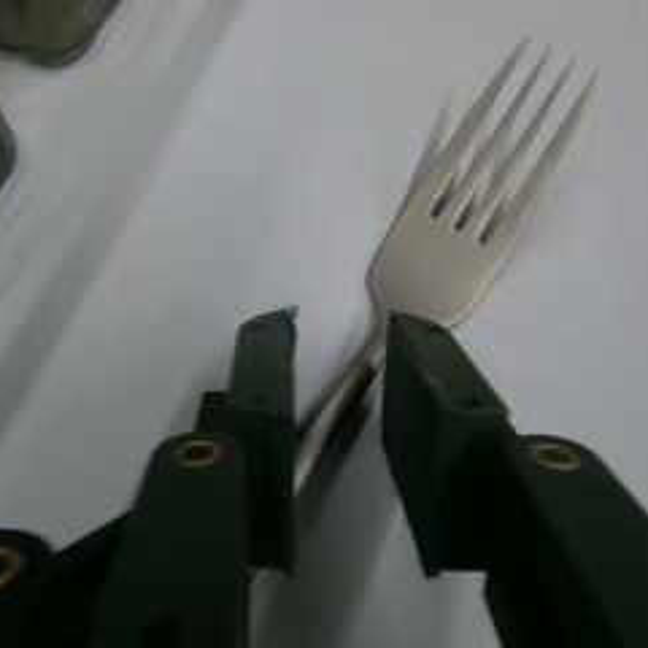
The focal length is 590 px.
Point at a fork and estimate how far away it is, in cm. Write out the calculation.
Pixel: (449, 238)
Endpoints: (382, 243), (476, 301)
Apparent size = √((476 - 382)² + (301 - 243)²) = 110 px
True size ≈ 2.4 cm
Depth = focal length · true size / apparent size = 590 · 2.4 / 110 = 12.9 cm
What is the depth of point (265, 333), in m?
0.09
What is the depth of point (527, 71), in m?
0.15
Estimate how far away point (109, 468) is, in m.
0.11
